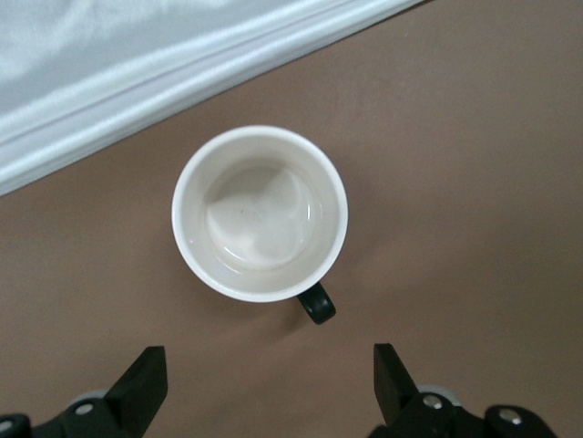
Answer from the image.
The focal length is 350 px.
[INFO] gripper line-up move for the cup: Left: 1.3 centimeters, up: 5.9 centimeters.
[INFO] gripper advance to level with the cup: 10.6 centimeters.
